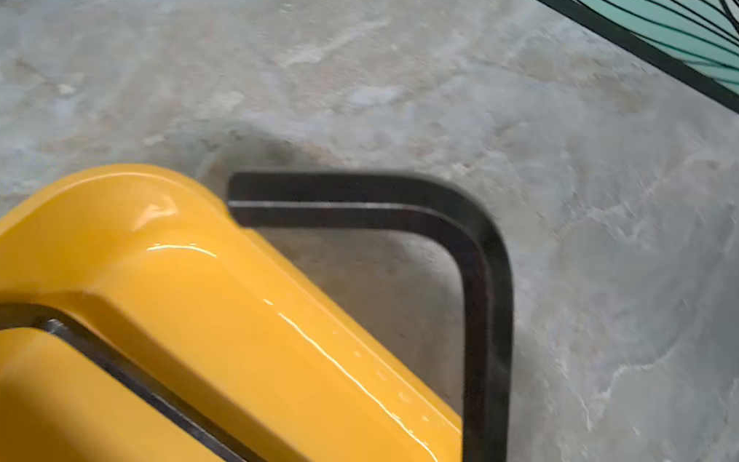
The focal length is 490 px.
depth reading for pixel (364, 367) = 25.6 centimetres
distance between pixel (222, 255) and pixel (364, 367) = 9.6 centimetres
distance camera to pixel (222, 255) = 28.4 centimetres
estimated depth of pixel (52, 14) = 33.5 centimetres
